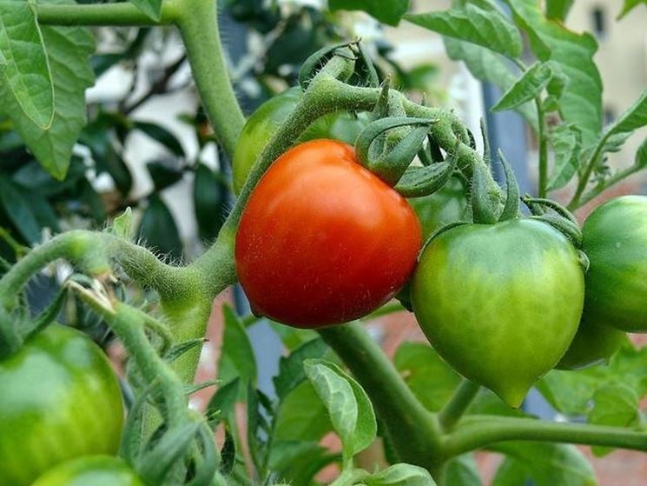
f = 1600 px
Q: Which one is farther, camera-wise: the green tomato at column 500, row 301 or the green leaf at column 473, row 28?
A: The green leaf.
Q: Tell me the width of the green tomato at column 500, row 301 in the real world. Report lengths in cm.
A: About 4.9 centimetres.
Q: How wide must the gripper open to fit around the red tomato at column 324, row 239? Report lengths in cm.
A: About 4.7 centimetres.
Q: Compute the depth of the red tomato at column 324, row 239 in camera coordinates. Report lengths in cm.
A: About 42.0 centimetres.
